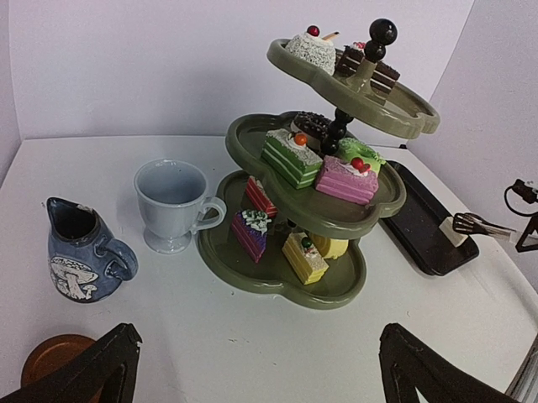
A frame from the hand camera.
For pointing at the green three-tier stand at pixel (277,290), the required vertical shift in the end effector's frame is down.
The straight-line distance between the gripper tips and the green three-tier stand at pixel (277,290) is 26.0 cm.
